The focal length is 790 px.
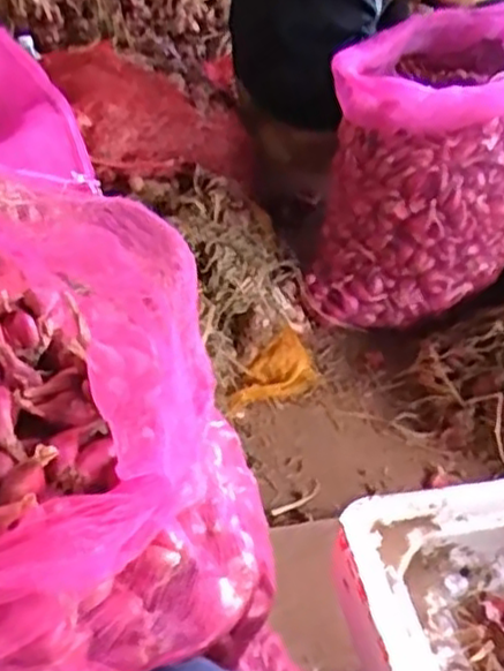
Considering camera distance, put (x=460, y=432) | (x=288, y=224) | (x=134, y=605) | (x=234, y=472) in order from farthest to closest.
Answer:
(x=288, y=224)
(x=460, y=432)
(x=234, y=472)
(x=134, y=605)

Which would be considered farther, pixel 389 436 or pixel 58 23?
pixel 58 23

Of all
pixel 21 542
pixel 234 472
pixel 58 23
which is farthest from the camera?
pixel 58 23

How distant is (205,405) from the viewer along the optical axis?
0.450 meters

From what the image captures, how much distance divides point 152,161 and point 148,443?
3.469 feet

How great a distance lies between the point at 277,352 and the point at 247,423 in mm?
130

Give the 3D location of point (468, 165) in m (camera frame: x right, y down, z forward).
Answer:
(0.317, -0.248, 1.154)

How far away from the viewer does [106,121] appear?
1.417 metres

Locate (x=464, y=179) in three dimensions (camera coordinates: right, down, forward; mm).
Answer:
(310, -228, 1153)

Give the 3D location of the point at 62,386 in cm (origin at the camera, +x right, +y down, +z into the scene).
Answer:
(-11.6, 3.2, 49.0)

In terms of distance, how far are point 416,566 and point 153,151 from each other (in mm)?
1134

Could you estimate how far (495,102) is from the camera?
3.766ft

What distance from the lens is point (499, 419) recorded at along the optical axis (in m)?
1.091

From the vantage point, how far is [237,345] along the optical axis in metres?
1.203

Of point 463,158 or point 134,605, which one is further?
point 463,158

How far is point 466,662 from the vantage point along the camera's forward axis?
414 mm

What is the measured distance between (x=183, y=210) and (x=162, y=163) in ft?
0.434

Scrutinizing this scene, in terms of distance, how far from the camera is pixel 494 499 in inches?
18.86

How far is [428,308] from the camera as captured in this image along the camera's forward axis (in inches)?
50.20

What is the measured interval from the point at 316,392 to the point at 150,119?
0.586 meters

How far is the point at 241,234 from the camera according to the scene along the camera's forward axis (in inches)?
54.27

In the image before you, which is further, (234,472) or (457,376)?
(457,376)

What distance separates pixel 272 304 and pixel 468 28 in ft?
1.840
